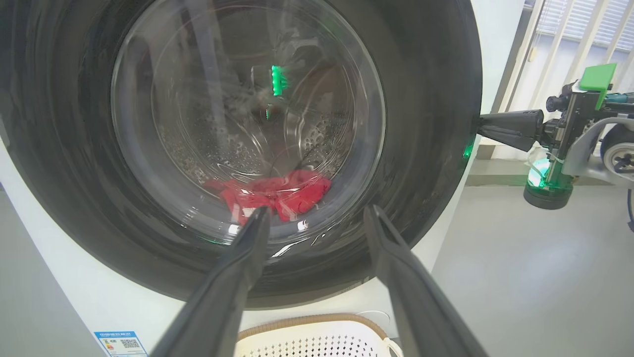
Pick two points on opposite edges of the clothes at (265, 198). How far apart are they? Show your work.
Physical span ≈ 16.2 cm
Endpoints: (226, 203), (327, 191)
Span in pixels = √((327 − 226)² + (203 − 191)²) = 102 px
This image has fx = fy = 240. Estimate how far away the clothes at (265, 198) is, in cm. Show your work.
Distance = focal length × physical span ÷ span in pixels = 240 × 16.2 ÷ 102 = 38.1 cm
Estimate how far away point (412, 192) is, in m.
0.306
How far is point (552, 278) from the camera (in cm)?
76.5
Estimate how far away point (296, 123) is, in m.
0.351
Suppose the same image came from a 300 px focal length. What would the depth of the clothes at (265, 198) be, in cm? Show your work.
Distance = focal length × physical span ÷ span in pixels = 300 × 16.2 ÷ 102 = 47.6 cm
